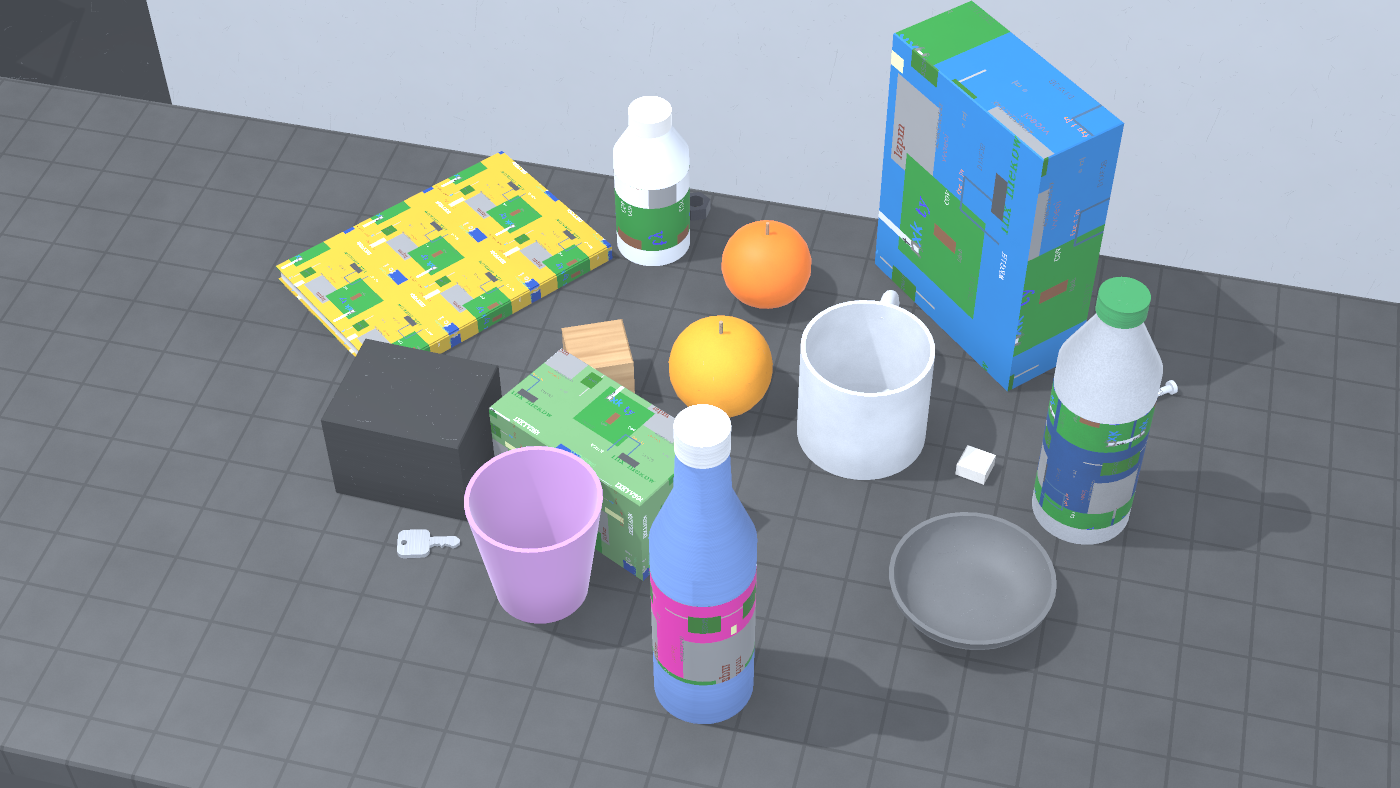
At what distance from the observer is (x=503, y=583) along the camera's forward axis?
1.22 meters

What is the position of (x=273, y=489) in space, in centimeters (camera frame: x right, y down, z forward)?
(-27.9, 6.2, 132.7)

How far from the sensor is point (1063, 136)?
4.090 feet

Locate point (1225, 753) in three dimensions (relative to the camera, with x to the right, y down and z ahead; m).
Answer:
(0.307, 0.210, 1.187)

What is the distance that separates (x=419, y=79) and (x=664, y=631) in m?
0.97

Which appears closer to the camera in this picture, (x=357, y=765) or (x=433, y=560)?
(x=357, y=765)

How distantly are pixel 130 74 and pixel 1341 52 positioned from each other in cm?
182.0

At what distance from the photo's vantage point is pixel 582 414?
1270 mm

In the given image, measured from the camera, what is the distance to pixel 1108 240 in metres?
1.91

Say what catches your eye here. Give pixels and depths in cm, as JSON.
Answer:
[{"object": "box", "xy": [411, 427], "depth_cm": 126.7}, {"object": "book", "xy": [445, 261], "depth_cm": 145.5}]

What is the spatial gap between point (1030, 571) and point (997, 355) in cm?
17.6

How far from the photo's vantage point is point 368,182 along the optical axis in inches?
60.36

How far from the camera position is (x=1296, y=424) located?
4.469 ft

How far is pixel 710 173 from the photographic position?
196.9 centimetres

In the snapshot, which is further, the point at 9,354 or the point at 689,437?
the point at 9,354

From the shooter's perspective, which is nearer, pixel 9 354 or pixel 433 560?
pixel 433 560

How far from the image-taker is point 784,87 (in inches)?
73.64

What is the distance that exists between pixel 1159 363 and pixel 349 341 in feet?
1.81
